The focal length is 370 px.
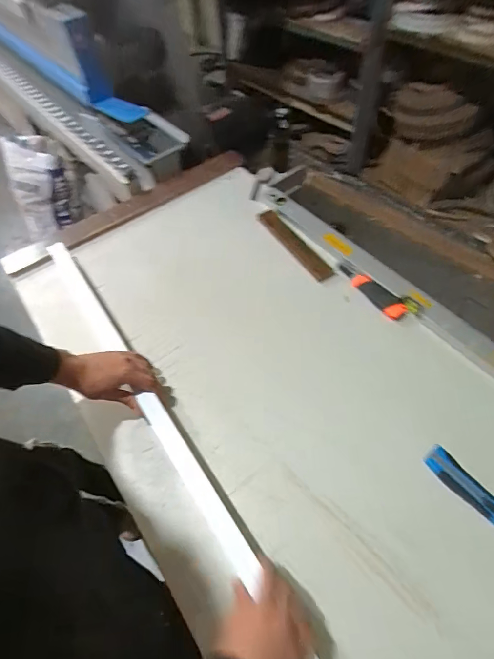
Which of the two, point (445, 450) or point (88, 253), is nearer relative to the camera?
point (445, 450)

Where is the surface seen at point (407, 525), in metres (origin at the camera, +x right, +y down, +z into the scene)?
(0.237, 0.290, 0.538)

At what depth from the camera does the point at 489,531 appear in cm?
52.1

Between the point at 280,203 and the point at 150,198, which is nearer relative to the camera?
the point at 280,203

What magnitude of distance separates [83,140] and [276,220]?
694 millimetres

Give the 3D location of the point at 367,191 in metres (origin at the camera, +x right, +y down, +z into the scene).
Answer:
(0.673, -0.768, 2.034)

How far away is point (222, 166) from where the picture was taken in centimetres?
102.4

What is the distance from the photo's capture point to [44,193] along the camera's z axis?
1723 millimetres

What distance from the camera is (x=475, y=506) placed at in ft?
1.770

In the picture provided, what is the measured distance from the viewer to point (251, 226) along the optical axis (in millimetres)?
902

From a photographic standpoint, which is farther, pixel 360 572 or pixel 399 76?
pixel 399 76

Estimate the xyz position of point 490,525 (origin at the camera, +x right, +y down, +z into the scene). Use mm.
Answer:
(351, 283, 525)

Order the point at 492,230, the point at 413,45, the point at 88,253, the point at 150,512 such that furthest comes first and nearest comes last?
the point at 492,230, the point at 413,45, the point at 88,253, the point at 150,512

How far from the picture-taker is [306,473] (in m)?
0.589

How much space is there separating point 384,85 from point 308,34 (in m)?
0.561

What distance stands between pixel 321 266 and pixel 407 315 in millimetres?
211

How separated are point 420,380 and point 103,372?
54.1 cm

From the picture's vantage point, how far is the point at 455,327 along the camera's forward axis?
68.7 cm

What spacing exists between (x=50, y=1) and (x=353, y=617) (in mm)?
1626

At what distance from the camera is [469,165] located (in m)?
1.867

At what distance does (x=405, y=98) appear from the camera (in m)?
1.825

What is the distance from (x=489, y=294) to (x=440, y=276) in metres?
0.229

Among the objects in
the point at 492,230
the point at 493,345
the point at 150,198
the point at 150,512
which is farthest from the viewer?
the point at 492,230
